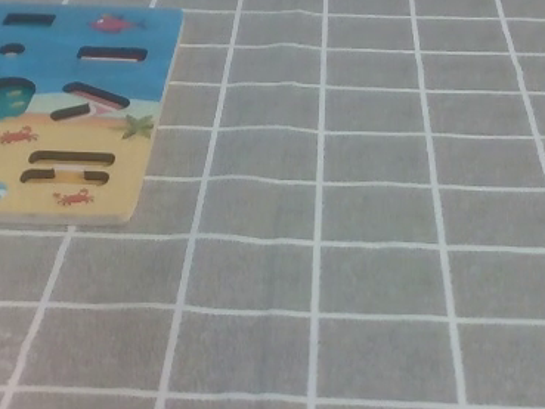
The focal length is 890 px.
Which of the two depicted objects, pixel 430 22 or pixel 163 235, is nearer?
pixel 163 235

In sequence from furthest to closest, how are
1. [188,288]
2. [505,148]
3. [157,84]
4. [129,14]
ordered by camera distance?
[129,14]
[157,84]
[505,148]
[188,288]

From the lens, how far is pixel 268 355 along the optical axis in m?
0.30

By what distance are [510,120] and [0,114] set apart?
23.2 centimetres

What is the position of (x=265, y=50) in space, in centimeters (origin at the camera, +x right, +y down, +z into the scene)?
(-0.4, -7.9, 46.5)

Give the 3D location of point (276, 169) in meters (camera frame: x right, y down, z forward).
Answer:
(0.002, -0.015, 0.381)

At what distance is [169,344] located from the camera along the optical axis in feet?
0.99

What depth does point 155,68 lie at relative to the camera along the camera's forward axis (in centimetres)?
44.8

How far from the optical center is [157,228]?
0.35m

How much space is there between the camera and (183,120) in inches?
16.26

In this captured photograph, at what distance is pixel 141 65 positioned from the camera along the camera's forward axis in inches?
17.74

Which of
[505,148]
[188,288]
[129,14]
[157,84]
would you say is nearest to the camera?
[188,288]

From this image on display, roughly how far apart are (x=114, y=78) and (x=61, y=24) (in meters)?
0.07

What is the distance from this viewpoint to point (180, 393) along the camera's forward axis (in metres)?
0.28

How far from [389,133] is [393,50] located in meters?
0.08

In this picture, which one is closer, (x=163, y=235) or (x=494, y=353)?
(x=494, y=353)

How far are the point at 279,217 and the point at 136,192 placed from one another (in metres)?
0.06

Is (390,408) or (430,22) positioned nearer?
(390,408)

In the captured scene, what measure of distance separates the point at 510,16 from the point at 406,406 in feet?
0.93

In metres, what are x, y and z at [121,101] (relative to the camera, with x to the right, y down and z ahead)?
(-0.070, -0.048, 0.423)

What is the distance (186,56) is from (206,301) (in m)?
0.18

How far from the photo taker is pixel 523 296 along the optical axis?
1.034 ft

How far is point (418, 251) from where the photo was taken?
336 mm
